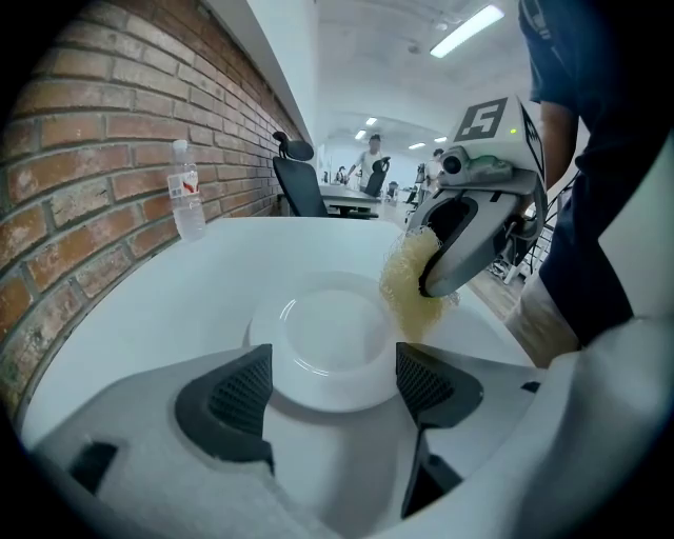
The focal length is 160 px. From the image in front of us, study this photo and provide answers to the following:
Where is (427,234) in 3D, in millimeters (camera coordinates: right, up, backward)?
(65, 24, -103)

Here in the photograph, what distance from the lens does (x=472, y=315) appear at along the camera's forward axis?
0.522 feet

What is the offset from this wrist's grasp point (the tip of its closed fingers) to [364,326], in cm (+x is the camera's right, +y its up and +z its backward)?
(1.9, -0.2, -3.3)

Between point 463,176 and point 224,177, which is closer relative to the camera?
point 463,176

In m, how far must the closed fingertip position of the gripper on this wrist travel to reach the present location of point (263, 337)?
0.07

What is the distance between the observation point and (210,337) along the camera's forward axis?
0.12 metres

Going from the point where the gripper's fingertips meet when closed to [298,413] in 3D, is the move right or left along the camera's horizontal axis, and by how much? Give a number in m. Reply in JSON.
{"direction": "left", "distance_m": 0.031}

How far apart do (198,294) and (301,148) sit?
101.6 cm

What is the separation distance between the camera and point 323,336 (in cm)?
13.2

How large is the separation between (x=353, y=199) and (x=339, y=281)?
1129 mm

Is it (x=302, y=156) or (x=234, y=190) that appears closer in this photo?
(x=234, y=190)

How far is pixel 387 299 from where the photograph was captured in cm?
9.9

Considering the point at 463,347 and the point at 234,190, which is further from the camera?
the point at 234,190

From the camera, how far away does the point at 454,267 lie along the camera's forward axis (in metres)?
0.09

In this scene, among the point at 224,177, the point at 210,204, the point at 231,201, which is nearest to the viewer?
the point at 210,204

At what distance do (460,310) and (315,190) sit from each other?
1.08 meters

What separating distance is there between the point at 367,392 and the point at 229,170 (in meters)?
0.74

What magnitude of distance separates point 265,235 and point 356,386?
339 mm

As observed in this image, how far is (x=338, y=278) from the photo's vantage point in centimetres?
19.3

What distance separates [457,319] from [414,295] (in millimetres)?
108

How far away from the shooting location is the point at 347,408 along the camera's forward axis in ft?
0.25

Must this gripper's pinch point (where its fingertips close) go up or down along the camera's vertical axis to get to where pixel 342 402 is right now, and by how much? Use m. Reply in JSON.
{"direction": "down", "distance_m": 0.030}

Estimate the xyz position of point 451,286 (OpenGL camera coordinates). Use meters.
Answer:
(0.082, -0.013, -0.098)

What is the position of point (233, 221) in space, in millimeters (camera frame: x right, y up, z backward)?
(-319, 146, -437)

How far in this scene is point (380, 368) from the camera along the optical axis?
0.10 meters

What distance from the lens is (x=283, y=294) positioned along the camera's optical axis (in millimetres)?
169

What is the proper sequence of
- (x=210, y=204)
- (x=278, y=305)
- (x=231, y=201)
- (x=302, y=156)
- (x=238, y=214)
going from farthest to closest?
1. (x=302, y=156)
2. (x=238, y=214)
3. (x=231, y=201)
4. (x=210, y=204)
5. (x=278, y=305)
